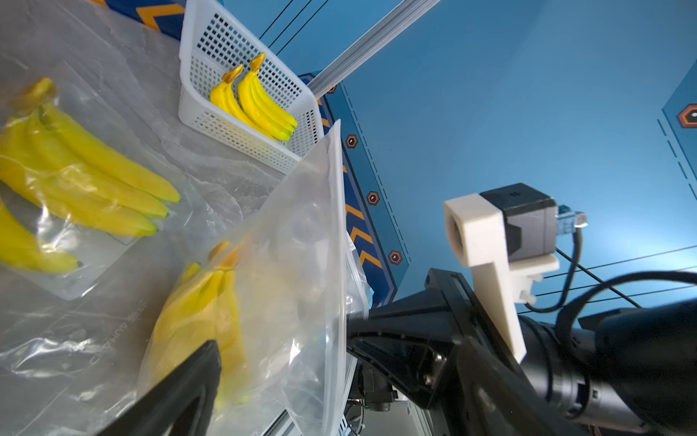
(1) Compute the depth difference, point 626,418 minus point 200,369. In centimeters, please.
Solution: 7.6 cm
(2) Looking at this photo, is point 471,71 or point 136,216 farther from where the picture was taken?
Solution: point 471,71
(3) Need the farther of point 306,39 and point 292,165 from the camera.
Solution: point 306,39
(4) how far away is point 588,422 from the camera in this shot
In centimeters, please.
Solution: 16.0 cm
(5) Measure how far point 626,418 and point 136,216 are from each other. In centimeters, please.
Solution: 49.4 cm
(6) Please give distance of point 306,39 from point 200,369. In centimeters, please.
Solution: 78.4 cm
